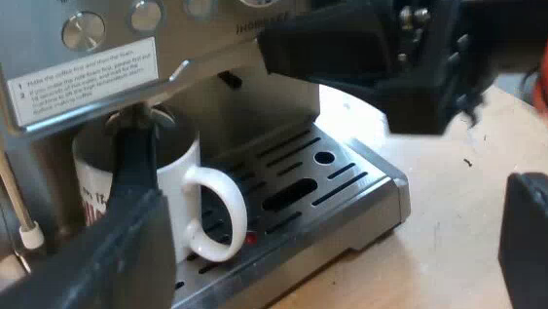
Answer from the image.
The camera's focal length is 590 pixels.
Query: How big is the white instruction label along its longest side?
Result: 2.7 inches
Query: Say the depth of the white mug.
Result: 15.1 inches
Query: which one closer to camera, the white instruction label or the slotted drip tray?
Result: the white instruction label
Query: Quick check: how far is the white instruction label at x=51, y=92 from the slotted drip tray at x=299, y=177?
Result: 10.9 inches
